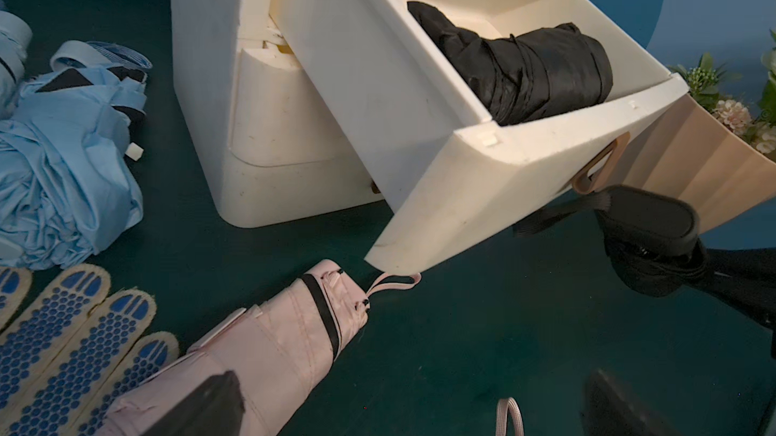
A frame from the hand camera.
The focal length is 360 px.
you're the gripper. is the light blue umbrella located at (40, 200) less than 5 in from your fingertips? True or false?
False
